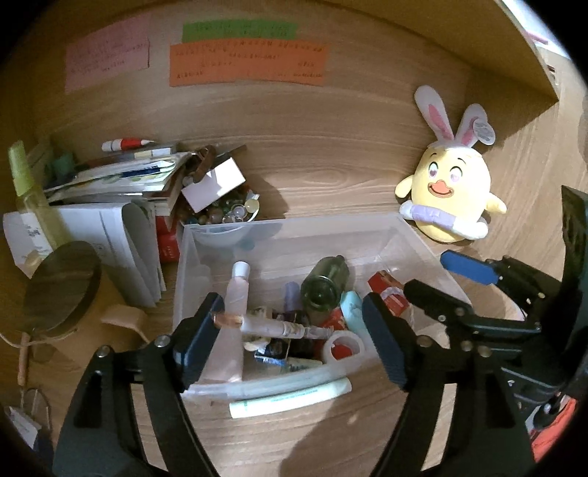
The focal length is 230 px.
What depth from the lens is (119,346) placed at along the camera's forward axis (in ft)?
0.412

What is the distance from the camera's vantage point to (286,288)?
238mm

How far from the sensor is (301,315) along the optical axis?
7.94 inches

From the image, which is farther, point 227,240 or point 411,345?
point 227,240

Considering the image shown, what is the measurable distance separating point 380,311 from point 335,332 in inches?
4.33

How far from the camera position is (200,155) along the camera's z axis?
25.2 centimetres

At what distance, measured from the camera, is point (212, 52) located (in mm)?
197

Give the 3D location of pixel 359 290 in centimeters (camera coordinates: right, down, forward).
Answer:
(8.1, 6.6, 26.6)

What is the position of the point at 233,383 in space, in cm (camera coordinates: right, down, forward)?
(-3.5, 8.6, 10.9)

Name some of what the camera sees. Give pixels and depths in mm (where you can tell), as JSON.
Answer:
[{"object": "green bottle", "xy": [325, 283], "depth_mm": 207}, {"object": "yellow plush chick", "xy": [452, 191], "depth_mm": 286}, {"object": "round disc", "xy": [63, 283]}, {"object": "clear plastic bin", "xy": [294, 225]}, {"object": "pale tube", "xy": [290, 400], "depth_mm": 151}]

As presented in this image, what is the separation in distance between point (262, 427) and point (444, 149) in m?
0.438

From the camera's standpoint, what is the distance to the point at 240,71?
225mm

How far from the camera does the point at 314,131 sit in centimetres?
30.8

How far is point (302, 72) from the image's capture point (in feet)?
0.807

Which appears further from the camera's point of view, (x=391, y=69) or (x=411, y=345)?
(x=391, y=69)

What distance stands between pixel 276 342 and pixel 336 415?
0.091 meters

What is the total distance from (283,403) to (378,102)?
16.03 inches

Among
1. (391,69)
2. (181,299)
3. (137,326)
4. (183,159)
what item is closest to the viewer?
(137,326)
